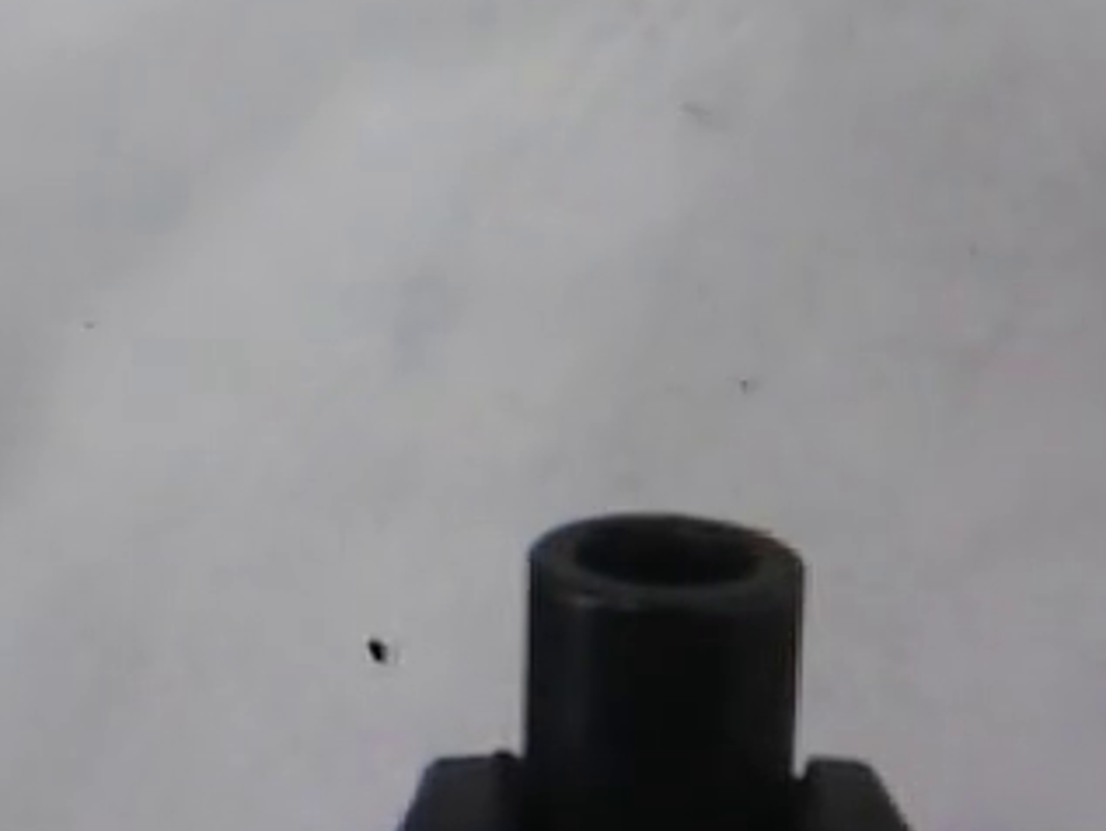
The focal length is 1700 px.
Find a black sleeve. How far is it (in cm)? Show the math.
Pixel: (664, 721)
Endpoints: (526, 800), (791, 813)
Apparent size = √((791 - 526)² + (813 - 800)²) = 265 px
Actual size ≈ 1.7 cm
Depth = focal length · actual size / apparent size = 1700 · 1.7 / 265 = 10.9 cm
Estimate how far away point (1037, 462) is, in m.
0.20
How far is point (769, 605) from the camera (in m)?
0.11
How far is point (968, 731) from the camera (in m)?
0.20
